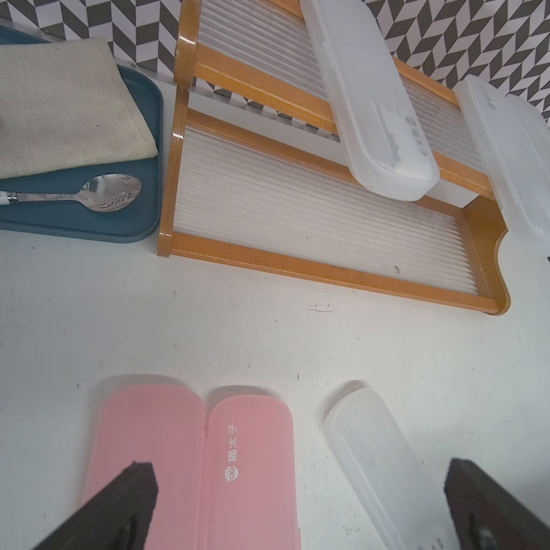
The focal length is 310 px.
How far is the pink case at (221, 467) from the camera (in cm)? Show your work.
Physical span ≈ 15.9 cm
Edges: (89, 467), (294, 467)
Span in the image = 294 - 89 = 205 px
Depth = focal length × physical span / span in the image = 310 × 15.9 / 205 = 24.0 cm
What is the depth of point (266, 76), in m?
0.22
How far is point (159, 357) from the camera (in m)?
0.27
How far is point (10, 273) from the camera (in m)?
0.25
